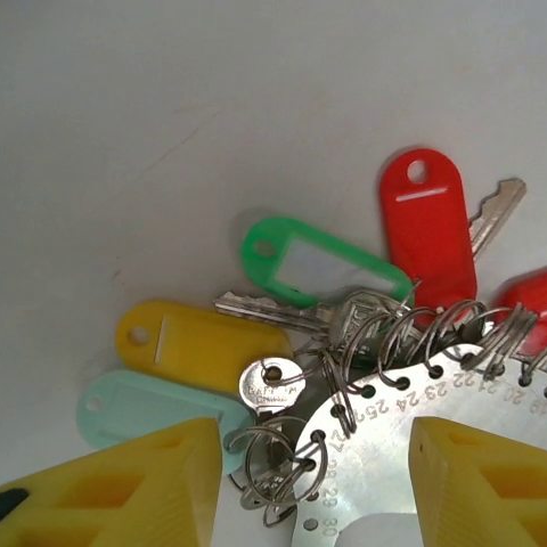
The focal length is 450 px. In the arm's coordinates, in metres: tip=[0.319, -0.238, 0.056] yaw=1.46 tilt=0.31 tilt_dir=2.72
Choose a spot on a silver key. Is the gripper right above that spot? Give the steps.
Silver key: pixel (496, 207)
Where the gripper would land: (304, 380)
Error right in the picture ≈ 0.055 m
Error up in the picture ≈ 0.046 m
Picture right, in the arm's axes = (cos(yaw), sin(yaw)) = (cos(1.46), sin(1.46)) = (0.111, 0.994)
Picture up, in the arm's axes = (-sin(yaw), cos(yaw)) = (-0.994, 0.111)
Move = error right × picture right + error up × picture up = 0.055 × (0.111, 0.994) + 0.046 × (-0.994, 0.111) = (-0.040, 0.060) m
New position = tip + move = (0.319, -0.238) + (-0.040, 0.060) = (0.279, -0.178) m
Distance to move = √((-0.040)² + 0.060²) = 0.072 m
Lined up (within 0.02 m)? 0.072 ≥ 0.02, so no
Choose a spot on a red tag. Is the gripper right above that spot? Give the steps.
Red tag: pixel (423, 196)
Where the gripper would land: (304, 380)
Error right in the picture ≈ 0.033 m
Error up in the picture ≈ 0.050 m
Picture right, in the arm's axes = (cos(yaw), sin(yaw)) = (cos(1.46), sin(1.46)) = (0.111, 0.994)
Picture up, in the arm's axes = (-sin(yaw), cos(yaw)) = (-0.994, 0.111)
Move = error right × picture right + error up × picture up = 0.033 × (0.111, 0.994) + 0.050 × (-0.994, 0.111) = (-0.046, 0.038) m
New position = tip + move = (0.319, -0.238) + (-0.046, 0.038) = (0.273, -0.200) m
Distance to move = √((-0.046)² + 0.038²) = 0.060 m
Lined up (within 0.02 m)? 0.060 ≥ 0.02, so no
